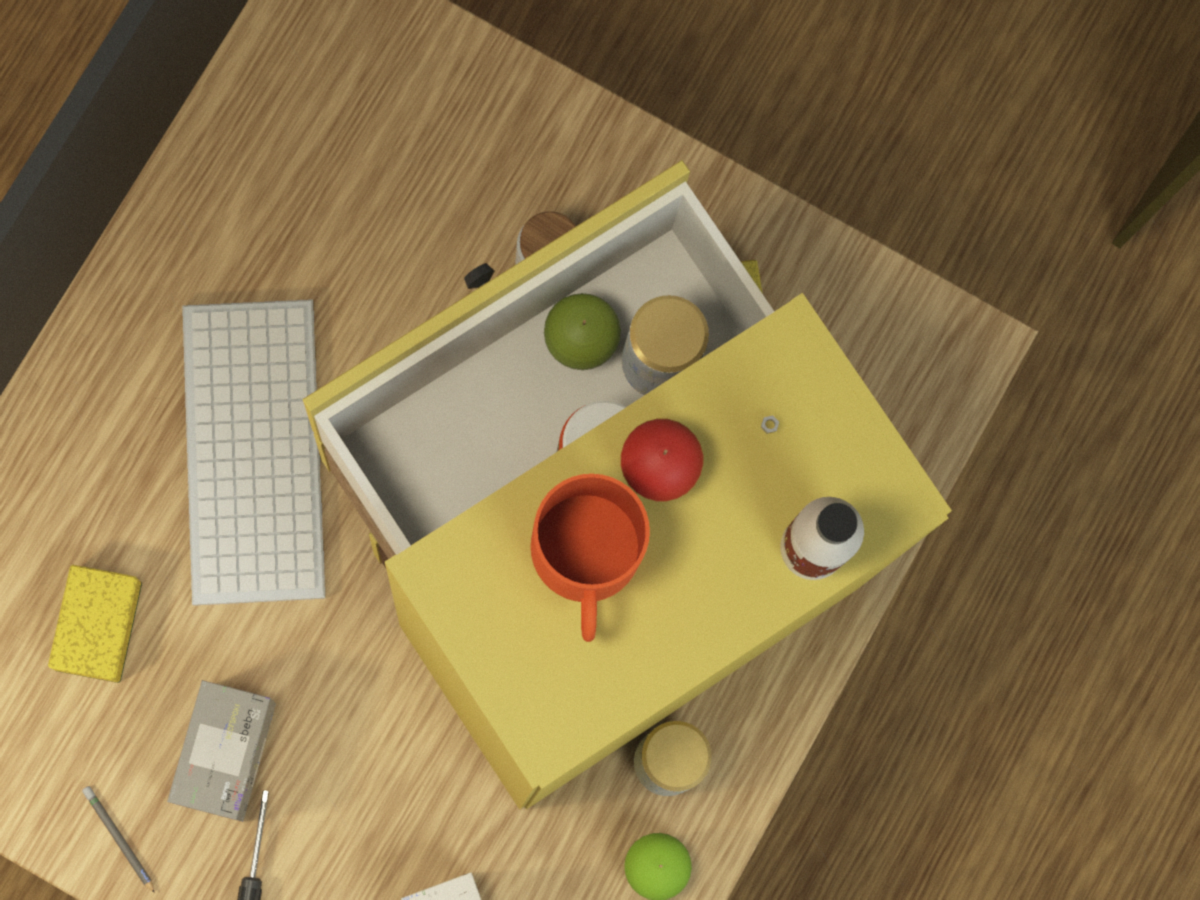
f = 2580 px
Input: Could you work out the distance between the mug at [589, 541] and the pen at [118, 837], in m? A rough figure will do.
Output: 0.7 m
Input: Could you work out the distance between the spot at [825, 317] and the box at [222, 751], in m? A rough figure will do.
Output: 0.7 m
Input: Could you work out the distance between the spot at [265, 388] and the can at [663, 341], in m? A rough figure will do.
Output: 0.6 m
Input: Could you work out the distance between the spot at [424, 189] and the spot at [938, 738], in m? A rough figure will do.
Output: 1.2 m
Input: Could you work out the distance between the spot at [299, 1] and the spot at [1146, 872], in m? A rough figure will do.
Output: 1.6 m
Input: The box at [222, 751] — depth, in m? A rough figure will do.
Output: 2.4 m
